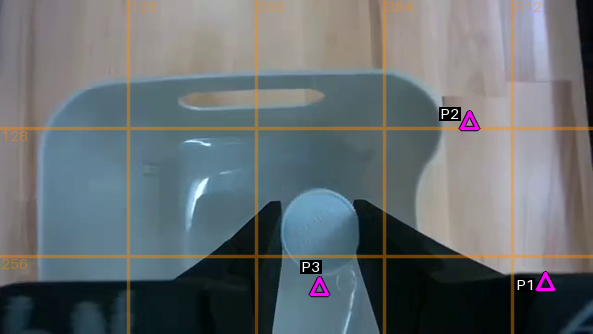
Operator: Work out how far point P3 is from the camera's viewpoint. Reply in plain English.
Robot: Around 165 mm.
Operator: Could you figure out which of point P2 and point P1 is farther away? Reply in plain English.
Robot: It's point P2.
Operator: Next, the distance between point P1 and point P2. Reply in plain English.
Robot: It comes to 169 mm.
